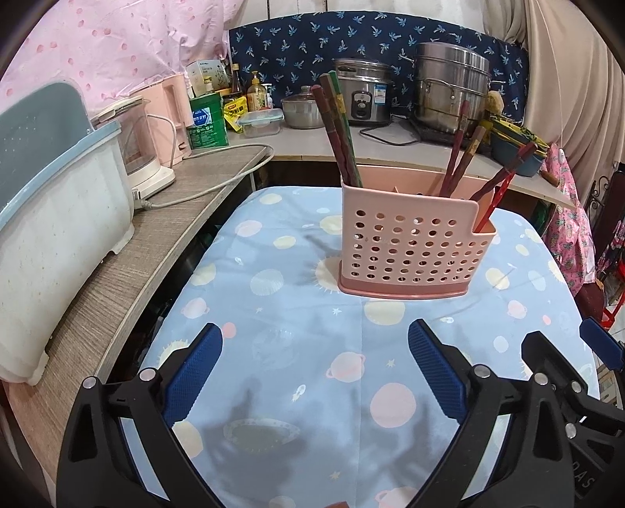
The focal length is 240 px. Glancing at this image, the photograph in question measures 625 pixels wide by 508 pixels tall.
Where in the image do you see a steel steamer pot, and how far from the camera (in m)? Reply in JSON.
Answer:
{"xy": [449, 90], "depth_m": 0.523}

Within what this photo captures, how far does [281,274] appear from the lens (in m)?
0.329

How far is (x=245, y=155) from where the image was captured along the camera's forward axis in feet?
1.702

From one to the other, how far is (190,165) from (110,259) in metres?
0.333

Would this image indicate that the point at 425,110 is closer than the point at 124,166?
No

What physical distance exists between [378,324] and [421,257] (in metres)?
0.090

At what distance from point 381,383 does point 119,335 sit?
28.7 centimetres

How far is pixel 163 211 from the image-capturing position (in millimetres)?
360

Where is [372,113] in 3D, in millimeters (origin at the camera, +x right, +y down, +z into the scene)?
(206, -491, 723)

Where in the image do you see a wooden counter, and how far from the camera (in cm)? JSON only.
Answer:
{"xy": [117, 281], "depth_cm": 24.3}

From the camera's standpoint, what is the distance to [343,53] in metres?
0.774

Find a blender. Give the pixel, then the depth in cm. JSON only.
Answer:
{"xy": [136, 152], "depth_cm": 44.1}

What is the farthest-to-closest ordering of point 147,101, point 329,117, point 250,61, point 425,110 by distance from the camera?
point 250,61
point 425,110
point 147,101
point 329,117

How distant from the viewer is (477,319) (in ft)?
0.817

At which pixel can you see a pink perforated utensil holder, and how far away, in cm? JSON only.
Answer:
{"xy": [410, 250], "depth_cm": 23.8}

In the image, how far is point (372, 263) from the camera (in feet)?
0.858

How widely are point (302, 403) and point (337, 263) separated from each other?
0.639 feet

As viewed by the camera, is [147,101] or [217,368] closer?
[217,368]

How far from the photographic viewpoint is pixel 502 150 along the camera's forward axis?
559 millimetres

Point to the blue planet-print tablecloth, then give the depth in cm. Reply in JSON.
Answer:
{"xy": [297, 352], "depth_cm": 24.5}

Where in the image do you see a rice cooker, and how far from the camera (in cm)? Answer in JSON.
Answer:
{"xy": [363, 98], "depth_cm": 68.4}

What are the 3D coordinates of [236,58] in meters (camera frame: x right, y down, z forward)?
(-0.375, -0.949, 0.834)

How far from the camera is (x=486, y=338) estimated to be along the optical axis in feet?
0.749
